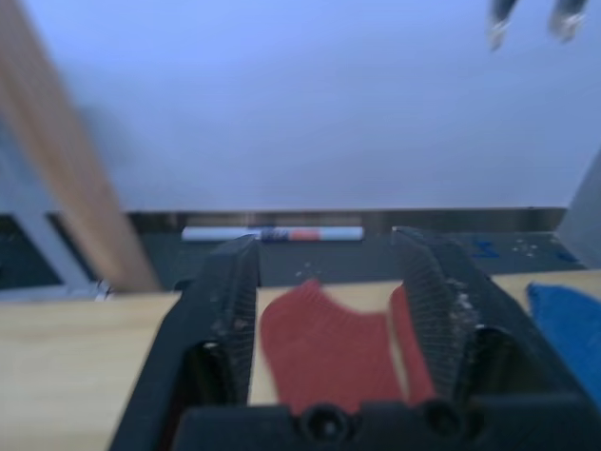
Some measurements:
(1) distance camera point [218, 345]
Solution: 6.5 centimetres
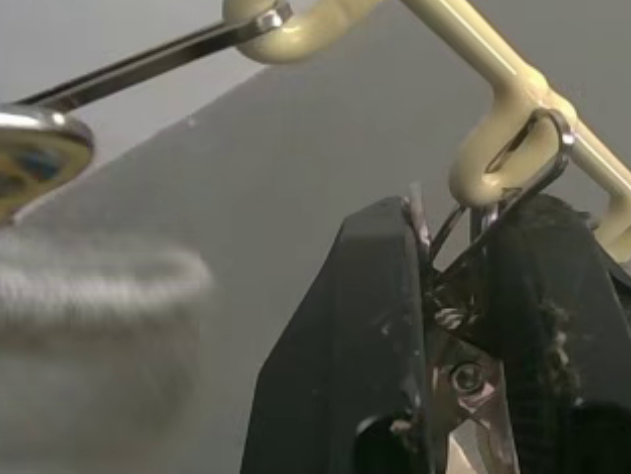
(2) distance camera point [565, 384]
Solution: 6.4 centimetres
